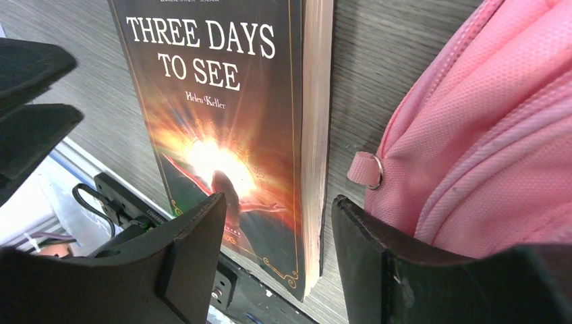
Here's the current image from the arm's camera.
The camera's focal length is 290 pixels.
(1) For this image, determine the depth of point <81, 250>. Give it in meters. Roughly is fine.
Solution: Close to 0.56 meters.
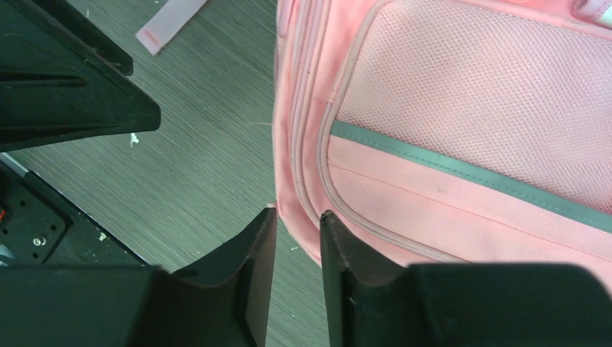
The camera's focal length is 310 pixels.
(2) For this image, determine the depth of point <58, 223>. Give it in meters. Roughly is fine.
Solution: Close to 0.32 meters.
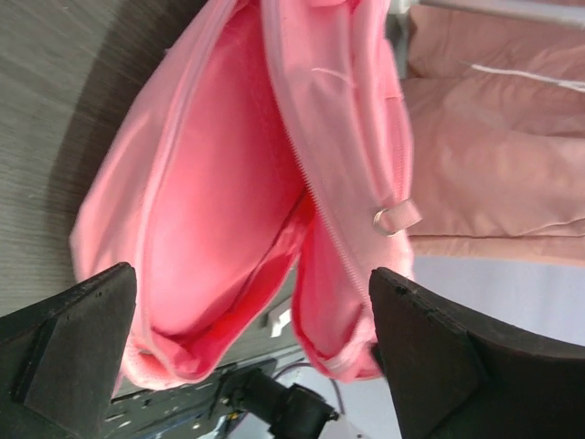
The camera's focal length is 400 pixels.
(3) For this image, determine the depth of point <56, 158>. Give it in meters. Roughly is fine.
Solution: Close to 0.23 meters.
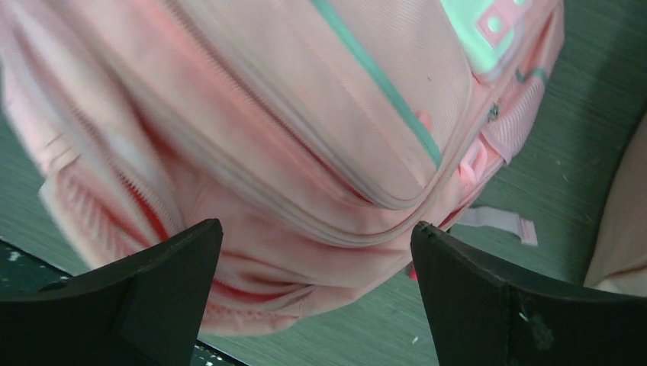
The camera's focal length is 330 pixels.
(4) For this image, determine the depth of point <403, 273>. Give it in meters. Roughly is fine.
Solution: Close to 0.34 meters.
